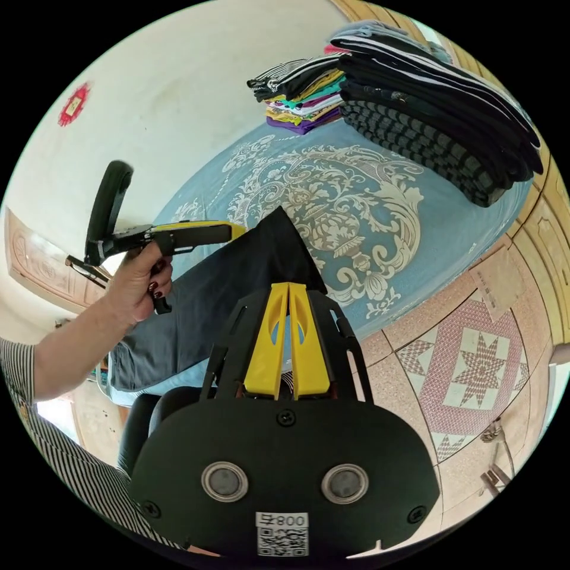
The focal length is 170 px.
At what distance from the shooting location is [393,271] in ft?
0.509

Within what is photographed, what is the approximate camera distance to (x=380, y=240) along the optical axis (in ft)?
0.515

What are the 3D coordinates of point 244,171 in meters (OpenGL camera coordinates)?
(-0.102, 0.292, -0.339)

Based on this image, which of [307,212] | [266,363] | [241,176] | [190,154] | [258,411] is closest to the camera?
[258,411]

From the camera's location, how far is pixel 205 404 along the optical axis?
0.151 feet

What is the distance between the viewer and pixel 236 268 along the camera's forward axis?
0.227 metres

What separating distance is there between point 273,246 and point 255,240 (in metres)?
0.035

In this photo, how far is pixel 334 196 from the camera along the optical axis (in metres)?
0.200

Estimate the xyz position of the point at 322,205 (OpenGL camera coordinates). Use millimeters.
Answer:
(49, 116, -204)

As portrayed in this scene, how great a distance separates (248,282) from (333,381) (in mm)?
169

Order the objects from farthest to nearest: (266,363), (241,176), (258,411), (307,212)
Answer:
1. (241,176)
2. (307,212)
3. (266,363)
4. (258,411)

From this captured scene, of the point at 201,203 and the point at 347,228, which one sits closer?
the point at 347,228

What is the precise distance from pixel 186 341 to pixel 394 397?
26.78 inches

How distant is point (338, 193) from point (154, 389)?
526 millimetres

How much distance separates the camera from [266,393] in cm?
5.8

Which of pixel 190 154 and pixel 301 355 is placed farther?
pixel 190 154

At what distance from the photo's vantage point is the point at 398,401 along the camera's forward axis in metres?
0.447

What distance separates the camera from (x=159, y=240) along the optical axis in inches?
5.74

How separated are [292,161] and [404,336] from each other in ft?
2.104

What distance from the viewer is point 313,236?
19.6 centimetres

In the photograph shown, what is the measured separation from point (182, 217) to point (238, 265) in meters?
0.367

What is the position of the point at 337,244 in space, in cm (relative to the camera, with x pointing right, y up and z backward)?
(5.8, 5.2, -17.8)

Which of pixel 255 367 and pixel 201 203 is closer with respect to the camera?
pixel 255 367
